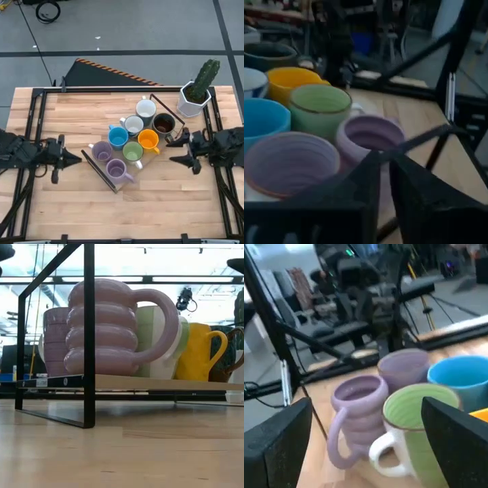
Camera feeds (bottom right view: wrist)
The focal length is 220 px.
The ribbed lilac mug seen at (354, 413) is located 0.20 m from the end effector's fingertips.
